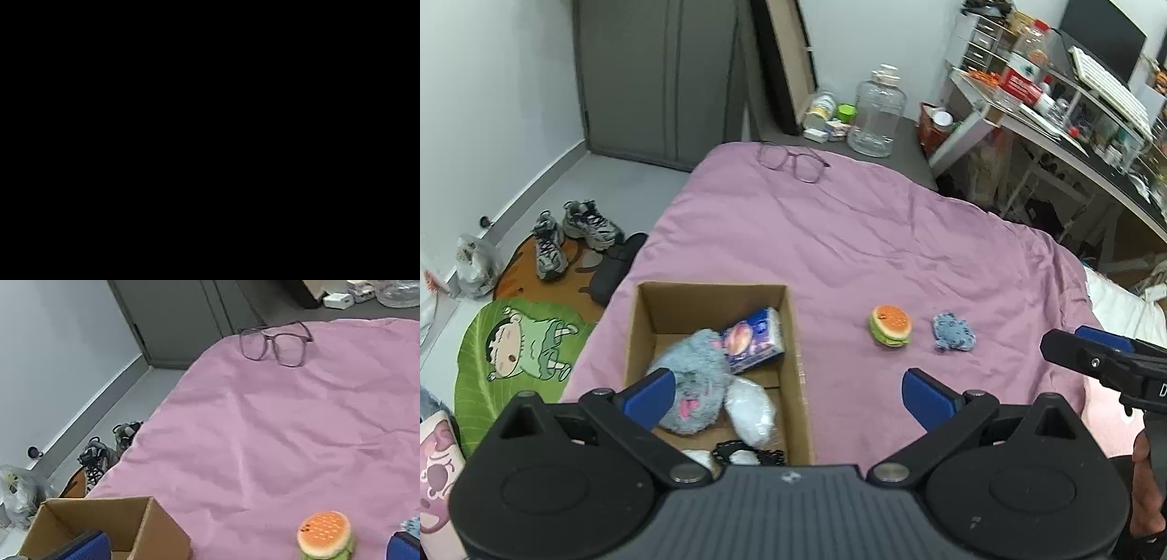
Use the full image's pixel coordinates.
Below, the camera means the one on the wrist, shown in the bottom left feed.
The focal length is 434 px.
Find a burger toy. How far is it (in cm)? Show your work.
Position in the image: (324, 540)
Endpoints: (298, 547), (353, 533)
Apparent size = √((353 - 298)² + (547 - 533)²) = 57 px
Physical size ≈ 5.0 cm
Distance from the camera = focal length × physical size / apparent size = 434 × 5.0 / 57 = 38.1 cm
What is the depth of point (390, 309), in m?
0.75
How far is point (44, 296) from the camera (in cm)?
140.9
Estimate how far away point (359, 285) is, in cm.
79.9
